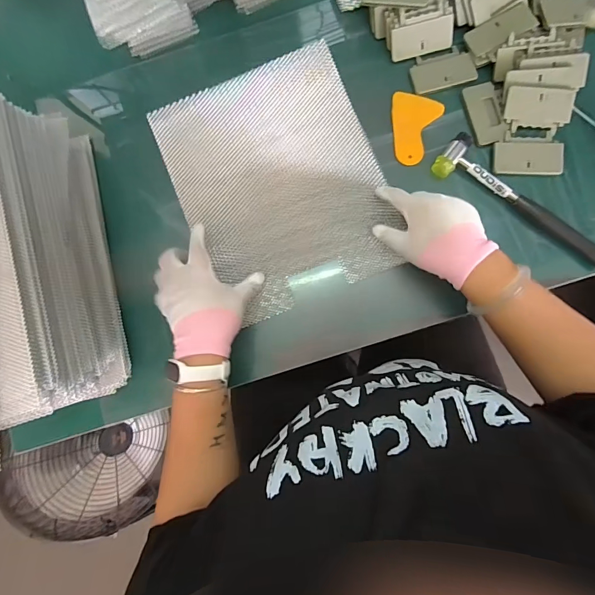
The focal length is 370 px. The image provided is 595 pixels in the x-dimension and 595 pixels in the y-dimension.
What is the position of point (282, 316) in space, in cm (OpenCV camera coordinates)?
(-2.3, 2.7, 58.4)

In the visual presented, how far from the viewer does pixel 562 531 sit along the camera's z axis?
222 mm

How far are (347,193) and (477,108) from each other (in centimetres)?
21.0

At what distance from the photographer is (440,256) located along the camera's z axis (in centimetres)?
41.5

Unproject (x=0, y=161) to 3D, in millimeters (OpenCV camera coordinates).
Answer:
(-314, -145, 388)

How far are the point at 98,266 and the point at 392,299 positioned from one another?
1.348 feet

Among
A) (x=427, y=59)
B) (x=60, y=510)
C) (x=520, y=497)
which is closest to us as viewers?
(x=520, y=497)

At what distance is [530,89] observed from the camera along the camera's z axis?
0.460 m

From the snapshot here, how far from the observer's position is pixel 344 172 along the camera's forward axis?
0.503 meters

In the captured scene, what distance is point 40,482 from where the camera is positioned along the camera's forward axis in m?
0.854

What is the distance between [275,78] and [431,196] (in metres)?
0.282

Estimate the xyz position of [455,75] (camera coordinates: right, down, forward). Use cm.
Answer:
(22.2, -31.1, 49.4)

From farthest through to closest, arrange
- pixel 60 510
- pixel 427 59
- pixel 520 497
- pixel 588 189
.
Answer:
pixel 60 510, pixel 588 189, pixel 427 59, pixel 520 497

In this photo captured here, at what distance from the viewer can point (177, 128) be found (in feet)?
1.671

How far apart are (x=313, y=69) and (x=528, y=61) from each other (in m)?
0.284

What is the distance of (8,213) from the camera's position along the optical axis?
1.245 ft

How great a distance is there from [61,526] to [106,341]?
672 mm

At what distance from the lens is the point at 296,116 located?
20.05 inches

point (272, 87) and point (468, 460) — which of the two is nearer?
point (468, 460)

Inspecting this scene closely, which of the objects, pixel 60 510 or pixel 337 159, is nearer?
pixel 337 159

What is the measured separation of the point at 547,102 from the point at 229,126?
1.406ft

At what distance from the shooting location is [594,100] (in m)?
0.586

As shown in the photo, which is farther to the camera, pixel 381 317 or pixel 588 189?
pixel 588 189
